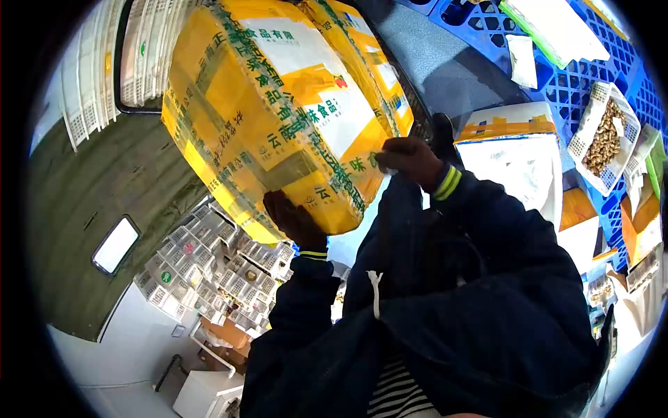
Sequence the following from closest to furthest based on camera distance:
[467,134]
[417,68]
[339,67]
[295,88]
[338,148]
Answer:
1. [295,88]
2. [338,148]
3. [339,67]
4. [467,134]
5. [417,68]

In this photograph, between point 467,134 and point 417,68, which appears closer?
point 467,134

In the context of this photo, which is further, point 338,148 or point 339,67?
point 339,67

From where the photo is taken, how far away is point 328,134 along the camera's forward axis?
14.14 inches

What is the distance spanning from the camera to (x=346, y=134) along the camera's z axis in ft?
1.33

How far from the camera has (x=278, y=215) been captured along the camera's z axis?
1.416 feet

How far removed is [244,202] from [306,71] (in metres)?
0.34

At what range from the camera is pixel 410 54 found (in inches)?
29.72

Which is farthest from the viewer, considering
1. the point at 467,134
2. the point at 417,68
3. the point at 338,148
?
the point at 417,68

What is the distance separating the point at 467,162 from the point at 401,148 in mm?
559

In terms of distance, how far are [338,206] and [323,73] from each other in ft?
0.93

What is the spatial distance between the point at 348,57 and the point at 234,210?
528mm

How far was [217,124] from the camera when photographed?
1.109ft

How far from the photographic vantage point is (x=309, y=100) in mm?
333

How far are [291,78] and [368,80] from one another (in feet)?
0.86

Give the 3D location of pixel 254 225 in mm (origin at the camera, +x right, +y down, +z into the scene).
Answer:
(-273, 48, 566)

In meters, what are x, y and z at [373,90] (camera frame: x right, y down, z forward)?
(0.062, -0.314, 0.508)

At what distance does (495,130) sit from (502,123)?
0.06 meters

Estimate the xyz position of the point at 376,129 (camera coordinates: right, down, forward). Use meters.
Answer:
(0.068, -0.205, 0.522)

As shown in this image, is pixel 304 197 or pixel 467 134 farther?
pixel 467 134

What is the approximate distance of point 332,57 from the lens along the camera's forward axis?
1.409 ft

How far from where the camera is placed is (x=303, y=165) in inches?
12.93

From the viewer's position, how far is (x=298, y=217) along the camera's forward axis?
424 mm
